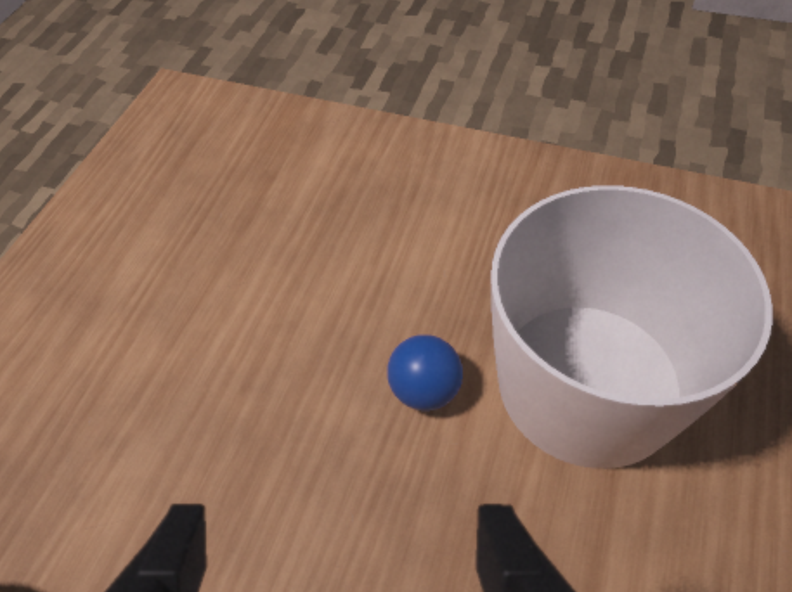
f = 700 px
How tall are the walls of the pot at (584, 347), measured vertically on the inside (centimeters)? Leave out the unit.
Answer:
8.8
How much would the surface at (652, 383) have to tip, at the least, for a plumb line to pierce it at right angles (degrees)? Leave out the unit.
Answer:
0
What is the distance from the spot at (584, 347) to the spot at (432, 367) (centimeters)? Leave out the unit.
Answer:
9.5
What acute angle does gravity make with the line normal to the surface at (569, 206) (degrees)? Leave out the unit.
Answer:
86
